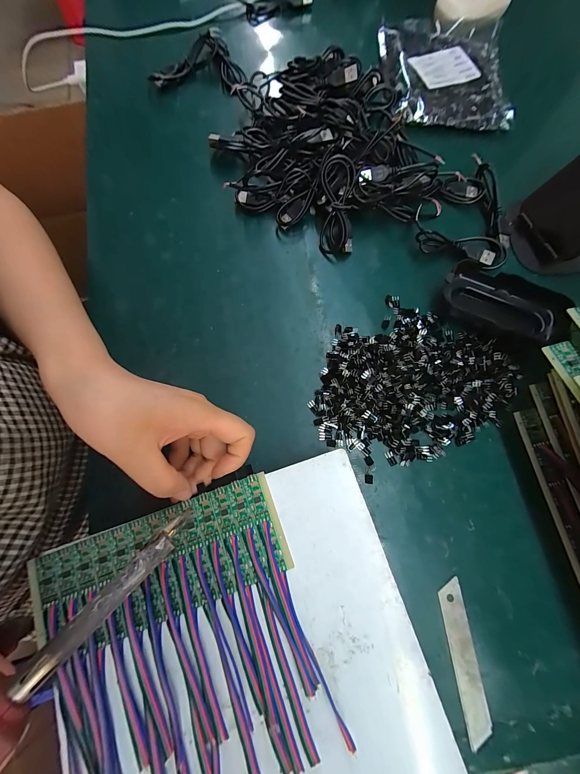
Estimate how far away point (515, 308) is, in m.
0.247
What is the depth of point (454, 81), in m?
0.316
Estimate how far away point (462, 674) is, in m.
0.202
